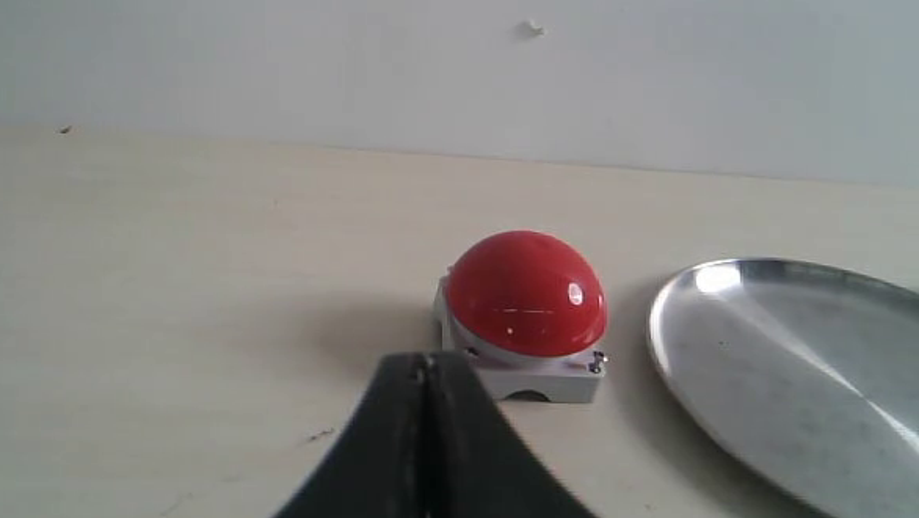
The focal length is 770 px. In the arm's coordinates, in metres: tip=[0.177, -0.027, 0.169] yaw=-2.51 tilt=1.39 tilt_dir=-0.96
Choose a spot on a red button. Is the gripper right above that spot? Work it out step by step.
Red button: at (526, 310)
Where the gripper would land: below the picture
Offset right in the picture ≈ 0.075 m
Offset up in the picture ≈ 0.221 m
Picture right, in the arm's axes = (cos(yaw), sin(yaw)) = (cos(-2.51), sin(-2.51)) = (-0.807, -0.590)
Picture up, in the arm's axes = (-sin(yaw), cos(yaw)) = (0.590, -0.807)
Move = offset right × picture right + offset up × picture up = 0.075 × (-0.807, -0.590) + 0.221 × (0.590, -0.807) = (0.070, -0.223) m
Target = tip + move = (0.177, -0.027) + (0.070, -0.223) = (0.247, -0.250) m
Distance to move = √(0.070² + (-0.223)²) = 0.234 m
Lined up (within 0.02 m)? 0.234 ≥ 0.02, so no
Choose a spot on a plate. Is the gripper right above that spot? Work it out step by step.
Plate: at (794, 388)
Where the gripper would land: below the picture
Offset right in the picture ≈ 0.243 m
Offset up in the picture ≈ 0.240 m
Picture right, in the arm's axes = (cos(yaw), sin(yaw)) = (cos(-2.51), sin(-2.51)) = (-0.807, -0.590)
Picture up, in the arm's axes = (-sin(yaw), cos(yaw)) = (0.590, -0.807)
Move = offset right × picture right + offset up × picture up = 0.243 × (-0.807, -0.590) + 0.240 × (0.590, -0.807) = (-0.055, -0.337) m
Target = tip + move = (0.177, -0.027) + (-0.055, -0.337) = (0.122, -0.364) m
Distance to move = √((-0.055)² + (-0.337)²) = 0.341 m
Lined up (within 0.02 m)? 0.341 ≥ 0.02, so no
